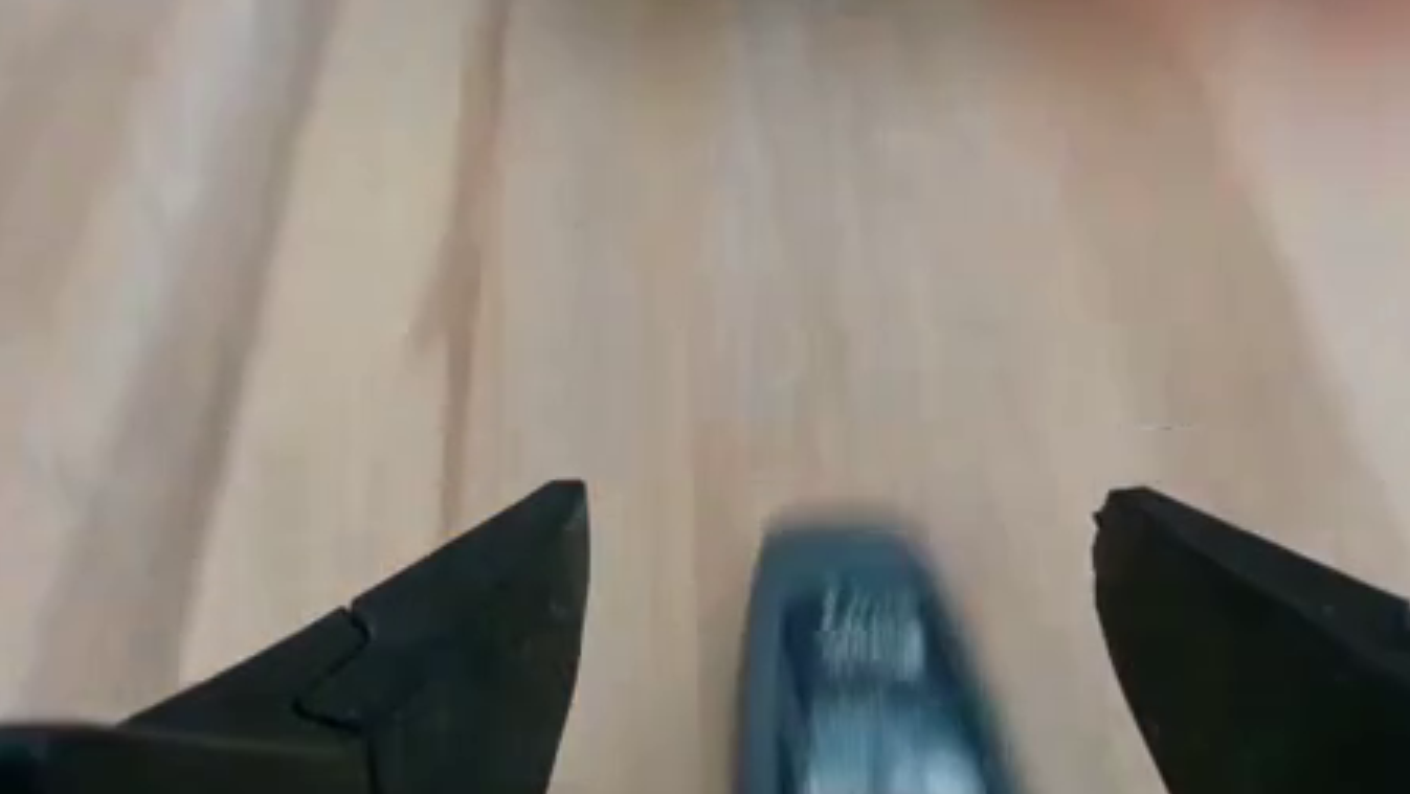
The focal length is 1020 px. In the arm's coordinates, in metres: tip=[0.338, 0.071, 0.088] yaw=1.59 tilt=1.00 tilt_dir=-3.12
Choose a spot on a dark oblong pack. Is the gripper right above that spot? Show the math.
Dark oblong pack: at (871, 713)
Going straight down, the gripper lands at: (812, 689)
Gap right in the image: about 0.008 m
Gap up in the image: about -0.004 m
Image right, in the arm's axes = (cos(yaw), sin(yaw)) = (cos(1.59), sin(1.59)) = (-0.019, 1.000)
Image up, in the arm's axes = (-sin(yaw), cos(yaw)) = (-1.000, -0.019)
Move = gap right * image right + gap up * image up = 0.008 * (-0.019, 1.000) + (-0.004) * (-1.000, -0.019) = (0.004, 0.008) m
Target = tip + move = (0.338, 0.071) + (0.004, 0.008) = (0.342, 0.079) m
Distance to move = sqrt(0.004^2 + 0.008^2) = 0.009 m
Lined up (within 0.02 m)? 0.009 < 0.02, so yes
